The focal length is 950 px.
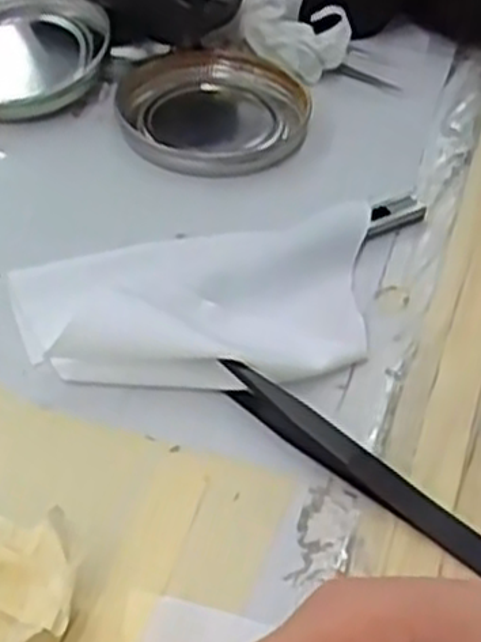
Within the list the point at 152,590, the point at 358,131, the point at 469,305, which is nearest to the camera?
the point at 152,590

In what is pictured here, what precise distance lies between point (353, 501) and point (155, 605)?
0.07 m

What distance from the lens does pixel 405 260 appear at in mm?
353

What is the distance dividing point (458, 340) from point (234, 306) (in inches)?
2.98

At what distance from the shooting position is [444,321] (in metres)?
0.33

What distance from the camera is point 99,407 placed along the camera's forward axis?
0.29 metres

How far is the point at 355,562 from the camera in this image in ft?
0.85

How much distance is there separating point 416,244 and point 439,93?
0.11 metres

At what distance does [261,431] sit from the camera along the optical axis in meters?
0.29

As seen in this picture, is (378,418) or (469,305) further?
(469,305)

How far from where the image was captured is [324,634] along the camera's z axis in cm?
15.6

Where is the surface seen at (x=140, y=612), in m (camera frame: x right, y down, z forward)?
(-0.026, 0.077, 0.242)

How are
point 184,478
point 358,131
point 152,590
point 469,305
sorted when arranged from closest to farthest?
point 152,590 < point 184,478 < point 469,305 < point 358,131

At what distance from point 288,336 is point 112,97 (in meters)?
0.16

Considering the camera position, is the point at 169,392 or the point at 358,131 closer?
the point at 169,392

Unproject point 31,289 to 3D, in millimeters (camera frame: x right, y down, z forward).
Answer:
(-71, -10, 328)

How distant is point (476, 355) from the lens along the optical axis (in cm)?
31.4

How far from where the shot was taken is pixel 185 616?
0.24 meters

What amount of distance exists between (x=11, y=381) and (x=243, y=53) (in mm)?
204

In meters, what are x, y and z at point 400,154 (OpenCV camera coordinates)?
(0.065, -0.066, 0.404)

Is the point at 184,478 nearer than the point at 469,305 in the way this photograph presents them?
Yes

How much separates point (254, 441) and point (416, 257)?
0.11m

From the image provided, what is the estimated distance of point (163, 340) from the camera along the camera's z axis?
0.29m
